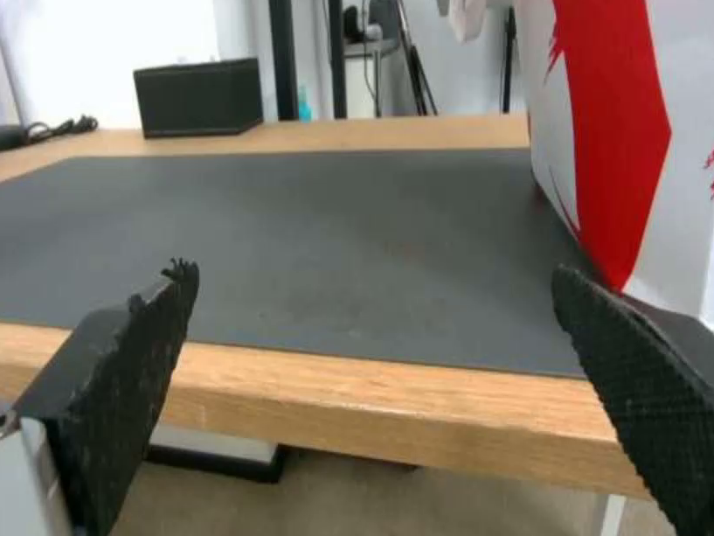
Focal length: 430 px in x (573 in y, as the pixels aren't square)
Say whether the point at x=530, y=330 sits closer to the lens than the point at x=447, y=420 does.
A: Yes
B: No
B
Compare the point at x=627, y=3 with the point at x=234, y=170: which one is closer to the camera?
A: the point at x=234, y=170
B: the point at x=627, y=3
B
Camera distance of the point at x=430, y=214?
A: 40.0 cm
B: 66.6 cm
A
